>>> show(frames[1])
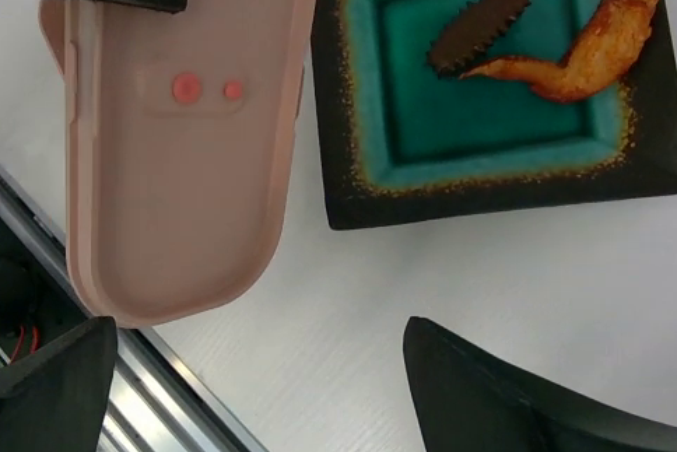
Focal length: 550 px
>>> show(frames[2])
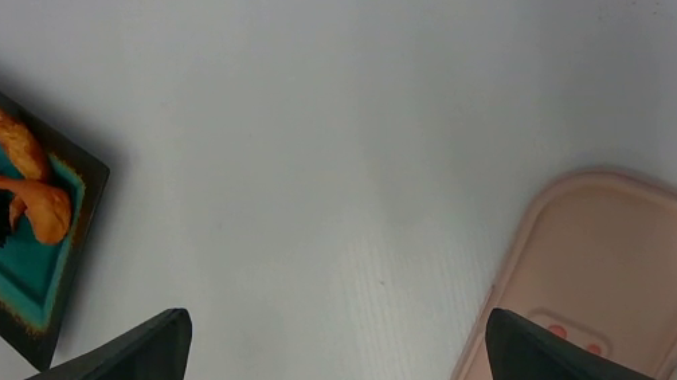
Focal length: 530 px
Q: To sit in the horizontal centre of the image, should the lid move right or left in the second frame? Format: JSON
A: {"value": "left"}
